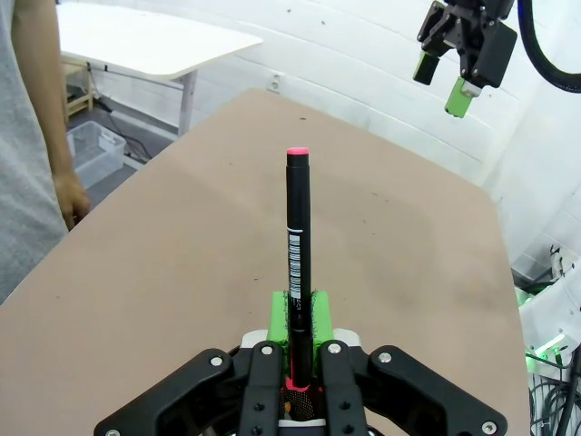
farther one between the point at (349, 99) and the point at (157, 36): The point at (349, 99).
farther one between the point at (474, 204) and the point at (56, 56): The point at (474, 204).
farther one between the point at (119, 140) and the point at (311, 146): The point at (119, 140).
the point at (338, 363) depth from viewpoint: 0.096 metres.
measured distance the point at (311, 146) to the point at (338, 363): 0.496 metres.
